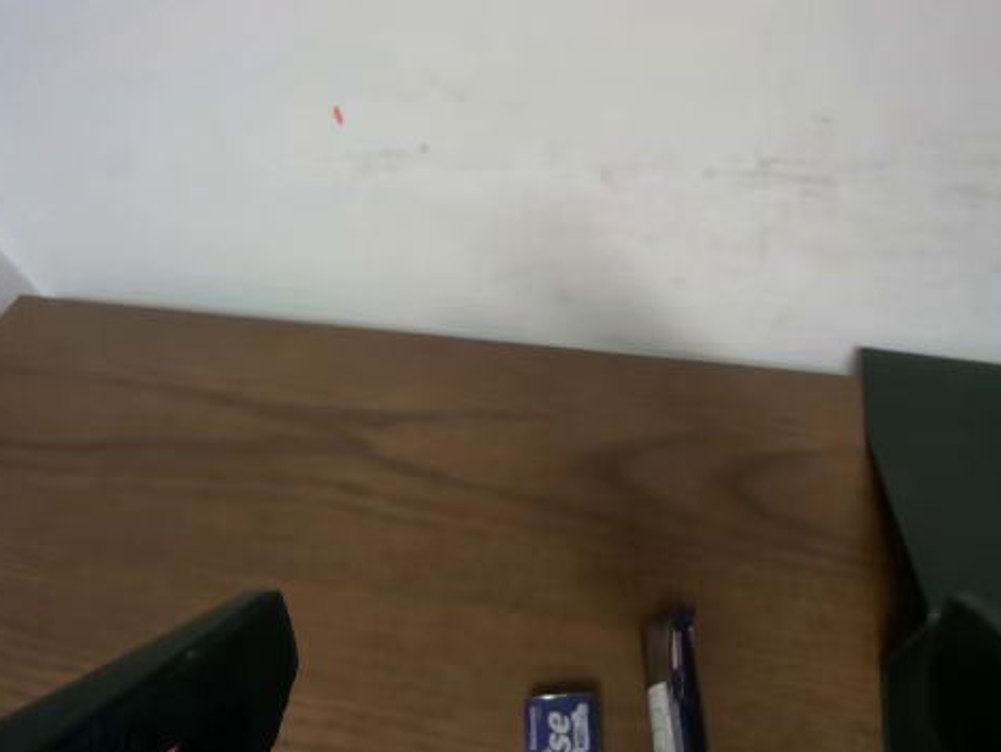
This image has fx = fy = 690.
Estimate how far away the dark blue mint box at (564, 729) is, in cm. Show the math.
Actual size ≈ 3.7 cm
Edge pixels: (527, 729), (597, 729)
Size in pixels = 597 − 527 = 70 px
Depth = focal length × actual size ÷ size in pixels = 690 × 3.7 ÷ 70 = 36.5 cm
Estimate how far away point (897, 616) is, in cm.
41.6
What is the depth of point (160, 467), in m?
0.484
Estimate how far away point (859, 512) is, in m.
0.457
